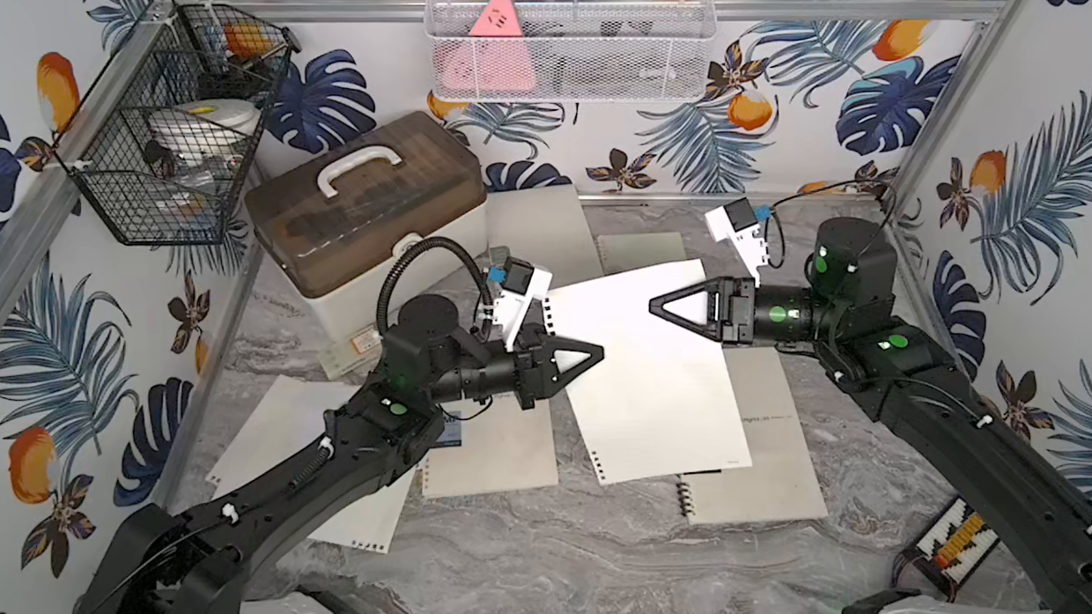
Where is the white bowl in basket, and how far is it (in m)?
(213, 135), 0.817 m
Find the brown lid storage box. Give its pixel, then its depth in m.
(330, 218), 0.984 m
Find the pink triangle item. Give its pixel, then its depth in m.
(495, 46), 0.934 m
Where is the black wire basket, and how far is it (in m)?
(159, 150), 0.843 m
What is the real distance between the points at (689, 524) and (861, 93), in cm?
74.4
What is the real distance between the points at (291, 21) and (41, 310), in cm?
50.9
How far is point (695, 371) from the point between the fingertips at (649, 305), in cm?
8.3
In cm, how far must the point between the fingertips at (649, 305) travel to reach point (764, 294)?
11.6
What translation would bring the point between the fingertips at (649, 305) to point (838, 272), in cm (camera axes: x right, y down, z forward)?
15.6, -3.4, -9.6
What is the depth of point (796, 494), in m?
0.885
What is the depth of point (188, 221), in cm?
77.2
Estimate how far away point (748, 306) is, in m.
0.622
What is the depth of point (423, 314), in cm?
62.1
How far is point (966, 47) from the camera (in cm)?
101.1
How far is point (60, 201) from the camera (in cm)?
70.1
